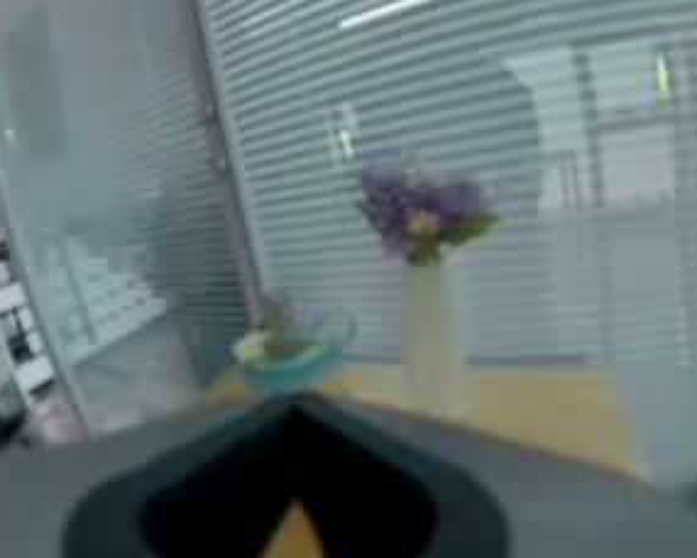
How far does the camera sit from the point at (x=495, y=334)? Depth: 21 inches.
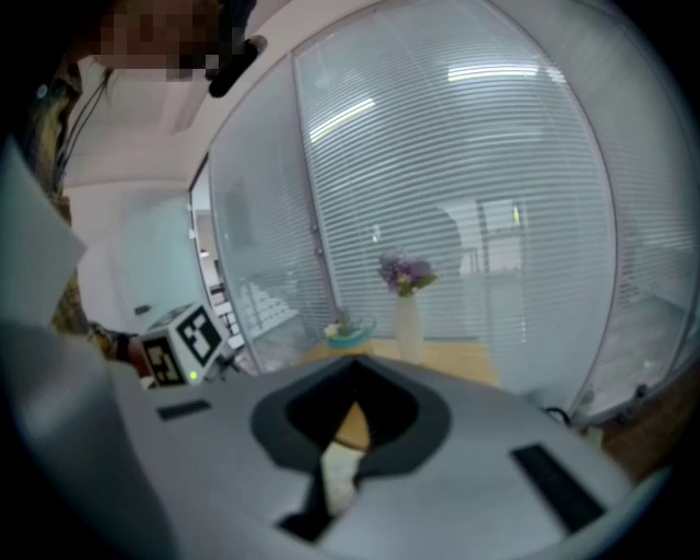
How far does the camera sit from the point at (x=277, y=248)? Depth: 31 inches.
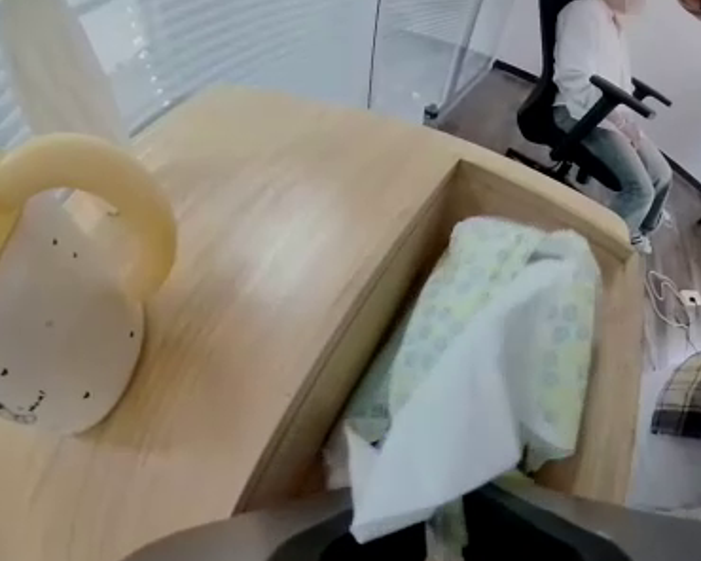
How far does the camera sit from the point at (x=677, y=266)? Depth: 39 inches.
